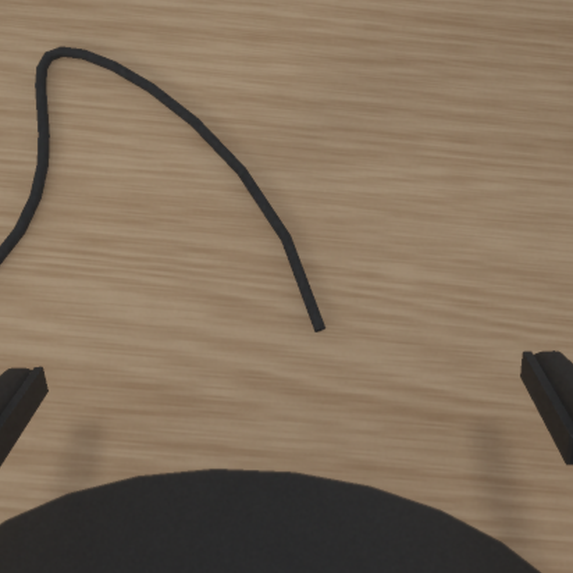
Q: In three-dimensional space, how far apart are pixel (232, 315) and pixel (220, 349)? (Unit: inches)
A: ~0.5 in
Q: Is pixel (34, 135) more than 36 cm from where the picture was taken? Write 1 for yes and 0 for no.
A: 0
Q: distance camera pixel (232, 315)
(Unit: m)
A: Somewhere near 0.206 m.
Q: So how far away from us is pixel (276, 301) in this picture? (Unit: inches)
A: 8.2 in or so.
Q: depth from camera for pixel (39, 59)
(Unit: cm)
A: 23.5 cm or so.
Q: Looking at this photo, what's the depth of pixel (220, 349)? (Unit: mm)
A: Estimated at 202 mm.
